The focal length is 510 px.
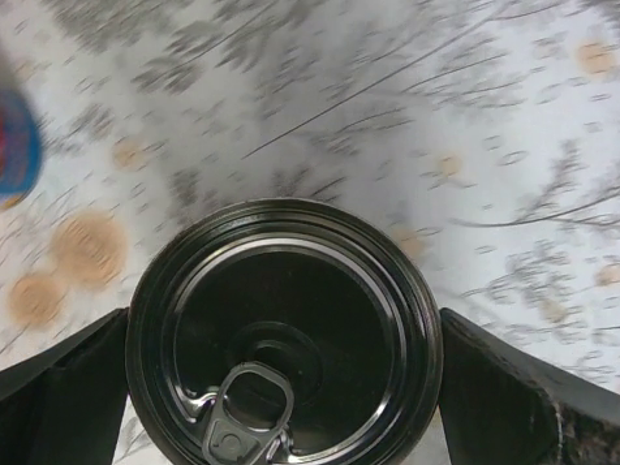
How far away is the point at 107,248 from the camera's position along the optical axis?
0.822 feet

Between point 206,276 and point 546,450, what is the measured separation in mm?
85

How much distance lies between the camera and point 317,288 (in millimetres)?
129

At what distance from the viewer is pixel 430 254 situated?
24.1 centimetres

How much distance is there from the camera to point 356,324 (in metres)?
0.128

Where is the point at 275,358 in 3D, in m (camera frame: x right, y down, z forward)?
(-0.009, 0.033, 0.133)

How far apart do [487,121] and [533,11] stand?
0.051 m

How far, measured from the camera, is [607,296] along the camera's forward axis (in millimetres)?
237

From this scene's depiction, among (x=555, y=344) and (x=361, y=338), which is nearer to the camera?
(x=361, y=338)

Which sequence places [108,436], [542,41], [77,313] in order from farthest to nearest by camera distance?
[77,313]
[542,41]
[108,436]

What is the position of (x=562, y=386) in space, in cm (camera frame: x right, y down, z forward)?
(4.4, 2.7, 8.9)

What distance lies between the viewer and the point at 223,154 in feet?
0.801

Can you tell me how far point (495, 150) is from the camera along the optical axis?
237 millimetres

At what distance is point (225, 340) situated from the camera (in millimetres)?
134

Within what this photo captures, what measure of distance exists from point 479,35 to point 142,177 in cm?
17.0

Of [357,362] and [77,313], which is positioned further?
[77,313]

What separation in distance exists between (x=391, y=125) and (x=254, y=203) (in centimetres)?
12.6

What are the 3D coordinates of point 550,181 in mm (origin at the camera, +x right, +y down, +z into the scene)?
(108, -23, 236)

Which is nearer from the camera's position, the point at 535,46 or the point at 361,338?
the point at 361,338

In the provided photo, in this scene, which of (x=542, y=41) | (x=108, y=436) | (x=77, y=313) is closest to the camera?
(x=108, y=436)

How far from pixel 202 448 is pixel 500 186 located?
0.175 m

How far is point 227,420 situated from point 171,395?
1.7 cm

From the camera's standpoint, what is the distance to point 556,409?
7.8cm
